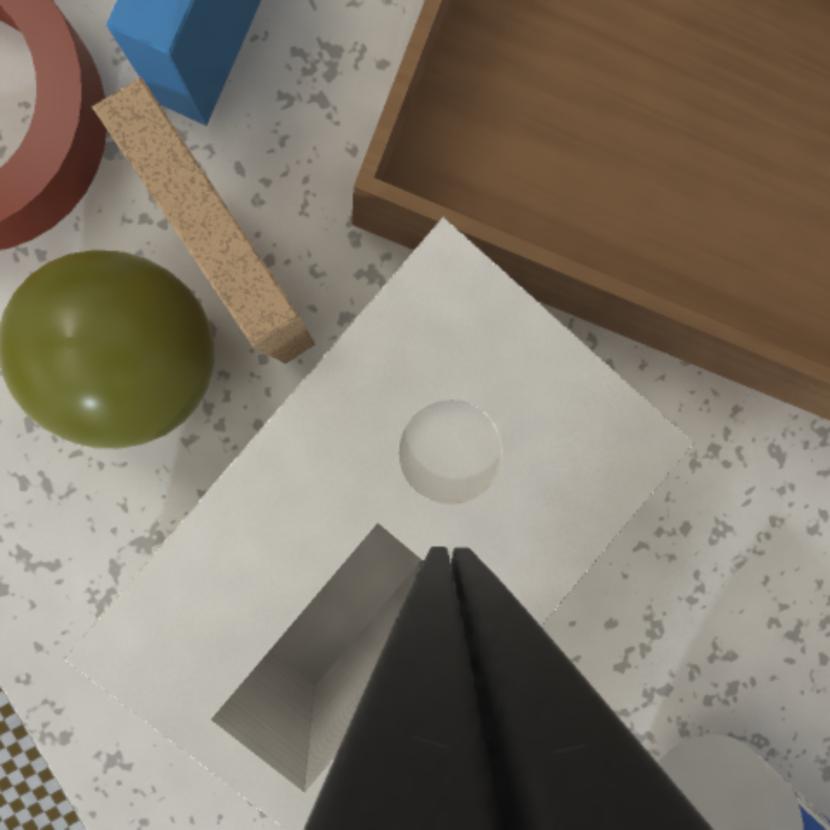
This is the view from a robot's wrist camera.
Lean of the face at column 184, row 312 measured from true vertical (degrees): 24
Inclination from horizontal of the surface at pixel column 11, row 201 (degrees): 1
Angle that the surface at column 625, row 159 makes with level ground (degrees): 0
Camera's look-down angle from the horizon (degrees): 83
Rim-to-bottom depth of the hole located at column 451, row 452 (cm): 0.4
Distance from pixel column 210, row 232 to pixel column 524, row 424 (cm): 10.1
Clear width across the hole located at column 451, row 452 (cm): 3.1
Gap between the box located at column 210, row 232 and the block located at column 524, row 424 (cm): 1.0
